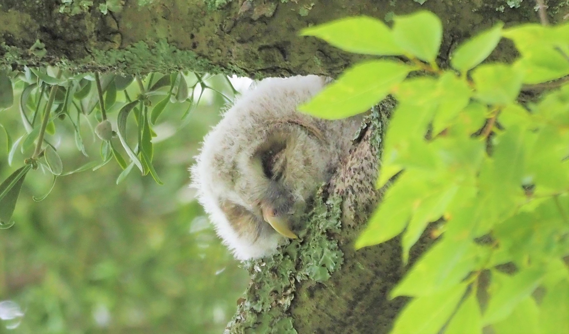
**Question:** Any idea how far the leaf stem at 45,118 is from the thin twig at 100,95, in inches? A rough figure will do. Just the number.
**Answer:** 1

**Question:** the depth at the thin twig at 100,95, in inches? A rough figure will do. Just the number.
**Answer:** 15

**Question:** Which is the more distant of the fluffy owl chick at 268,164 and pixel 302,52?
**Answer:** fluffy owl chick at 268,164

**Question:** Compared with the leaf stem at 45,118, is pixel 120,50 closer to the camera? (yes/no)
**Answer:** yes

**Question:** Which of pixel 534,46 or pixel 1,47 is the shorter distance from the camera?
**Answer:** pixel 534,46

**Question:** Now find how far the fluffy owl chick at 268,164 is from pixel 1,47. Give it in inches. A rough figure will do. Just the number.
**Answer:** 6

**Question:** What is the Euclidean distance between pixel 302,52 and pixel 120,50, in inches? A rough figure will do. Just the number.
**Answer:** 3

